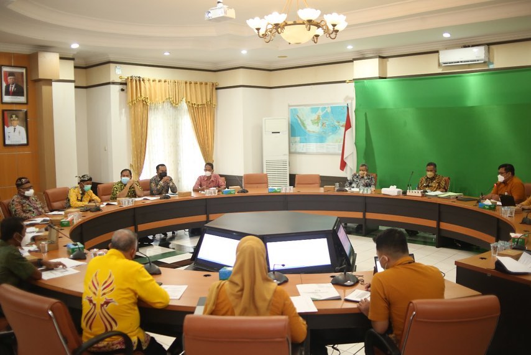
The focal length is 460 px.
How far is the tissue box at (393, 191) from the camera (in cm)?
691.0
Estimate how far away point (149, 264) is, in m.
3.381
